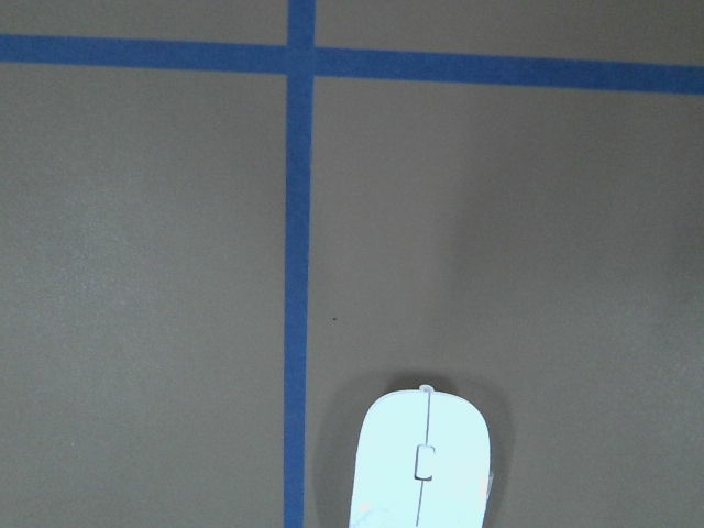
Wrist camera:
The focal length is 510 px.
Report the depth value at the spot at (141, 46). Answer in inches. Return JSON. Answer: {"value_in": 7.7}
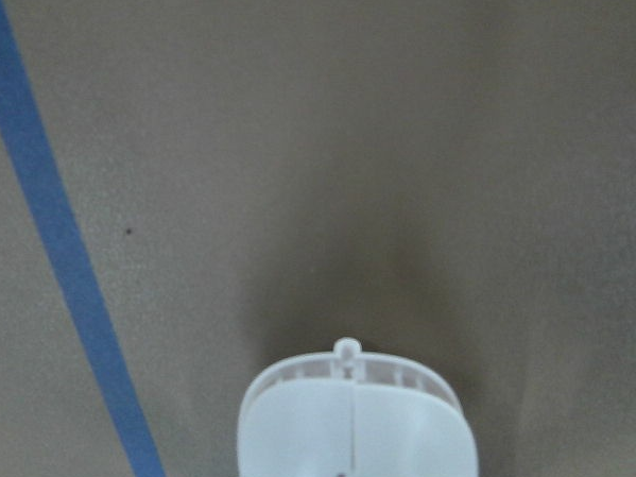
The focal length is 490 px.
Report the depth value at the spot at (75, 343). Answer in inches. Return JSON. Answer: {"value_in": 5.4}
